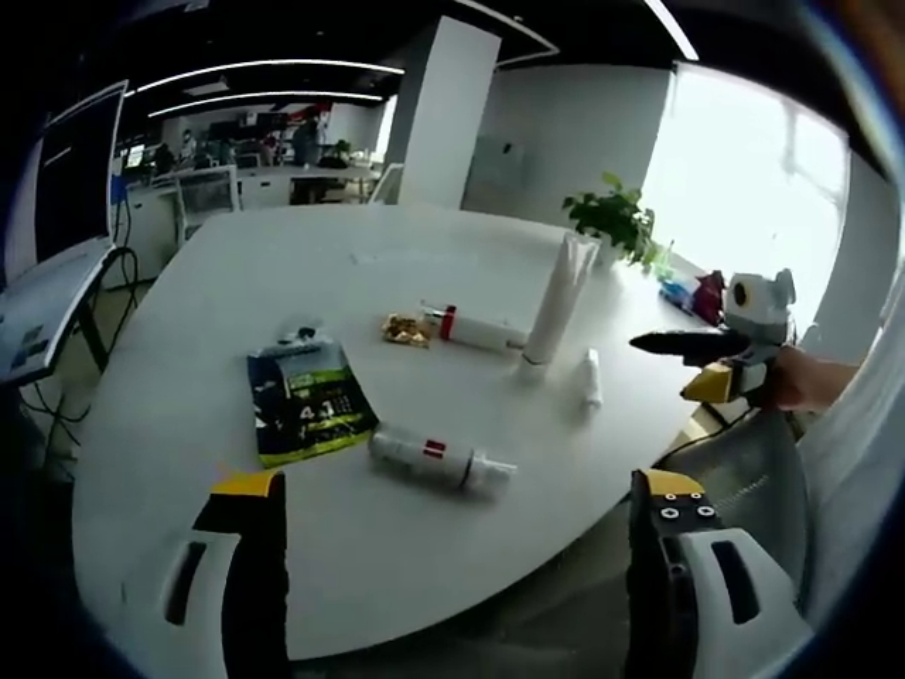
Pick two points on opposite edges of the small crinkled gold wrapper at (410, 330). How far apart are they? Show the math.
Actual size ≈ 6.3 cm
Endpoints: (382, 326), (428, 333)
Size in the image = √((428 − 382)² + (333 − 326)²) = 47 px
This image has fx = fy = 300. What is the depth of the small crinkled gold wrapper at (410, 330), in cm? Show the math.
Distance = focal length × actual size / size in the image = 300 × 6.3 / 47 = 40.2 cm
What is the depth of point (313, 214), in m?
0.841
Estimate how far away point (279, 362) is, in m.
0.290
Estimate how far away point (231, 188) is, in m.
1.204
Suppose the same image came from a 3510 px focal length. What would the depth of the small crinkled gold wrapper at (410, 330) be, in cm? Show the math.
Distance = focal length × actual size / size in the image = 3510 × 6.3 / 47 = 470.5 cm
